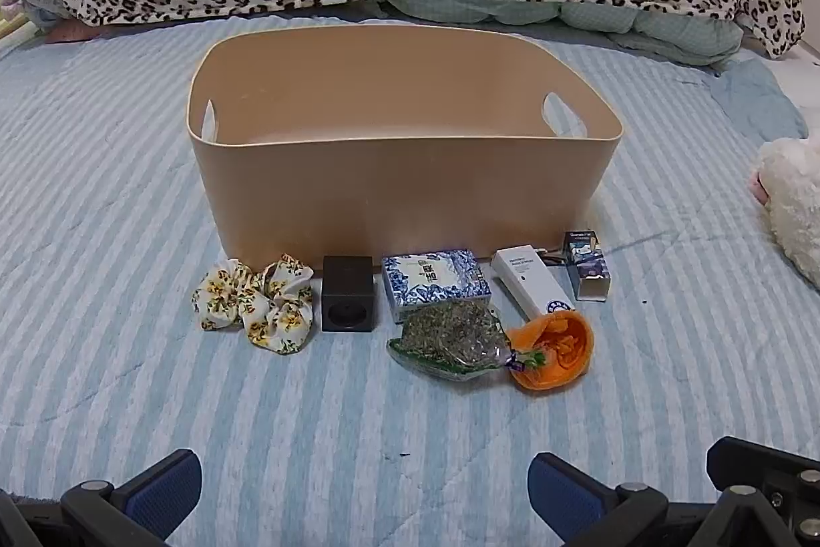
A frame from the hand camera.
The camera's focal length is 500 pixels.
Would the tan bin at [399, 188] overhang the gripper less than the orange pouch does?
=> no
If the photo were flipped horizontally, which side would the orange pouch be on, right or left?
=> left
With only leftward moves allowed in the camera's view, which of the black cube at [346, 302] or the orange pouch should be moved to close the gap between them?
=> the orange pouch
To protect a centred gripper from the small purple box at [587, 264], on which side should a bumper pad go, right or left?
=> right
